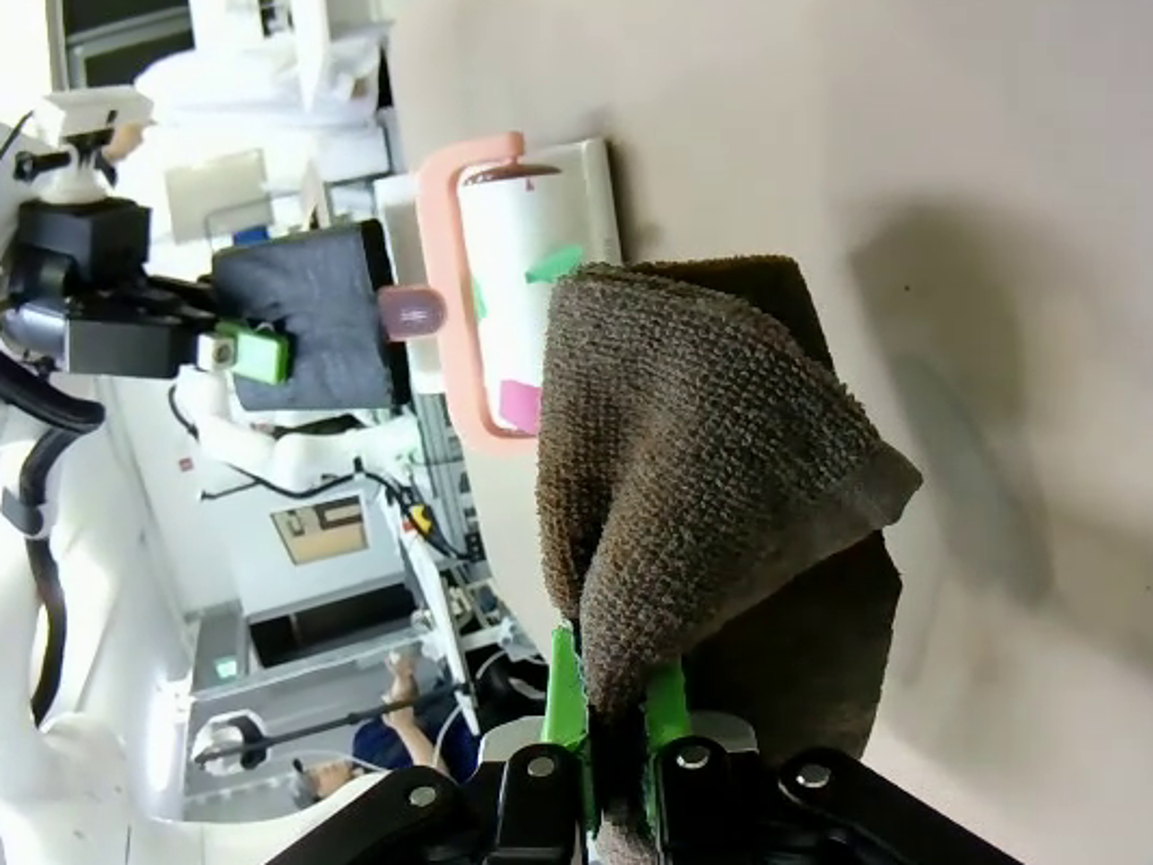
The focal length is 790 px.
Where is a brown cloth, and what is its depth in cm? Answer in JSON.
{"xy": [719, 485], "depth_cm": 12.7}
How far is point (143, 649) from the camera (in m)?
4.409
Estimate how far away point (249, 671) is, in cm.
526.5
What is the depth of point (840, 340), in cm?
22.1
